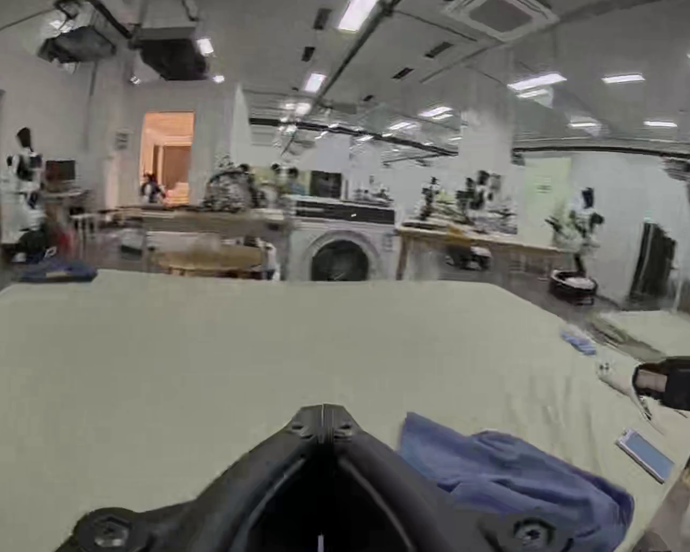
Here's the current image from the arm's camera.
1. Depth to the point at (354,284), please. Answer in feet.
roughly 3.9 feet
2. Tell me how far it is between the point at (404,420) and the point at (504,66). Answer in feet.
roughly 28.2 feet
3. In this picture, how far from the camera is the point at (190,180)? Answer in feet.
roughly 18.2 feet
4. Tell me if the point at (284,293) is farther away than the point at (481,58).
no
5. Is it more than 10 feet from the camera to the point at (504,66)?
yes
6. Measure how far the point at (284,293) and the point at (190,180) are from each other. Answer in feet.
roughly 19.0 feet
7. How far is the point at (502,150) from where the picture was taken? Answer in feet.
roughly 21.0 feet
